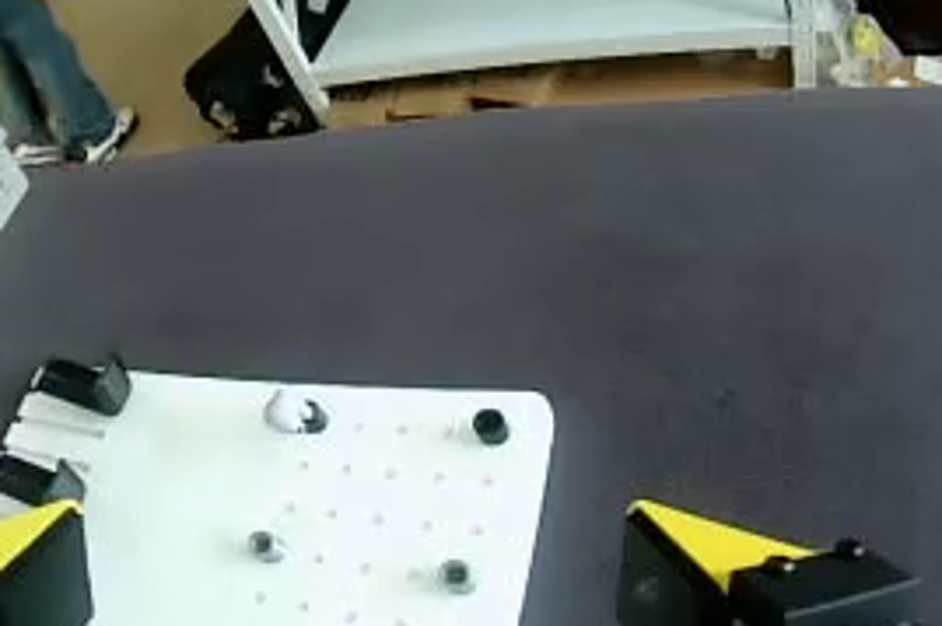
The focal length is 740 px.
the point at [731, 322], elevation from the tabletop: 0 inches
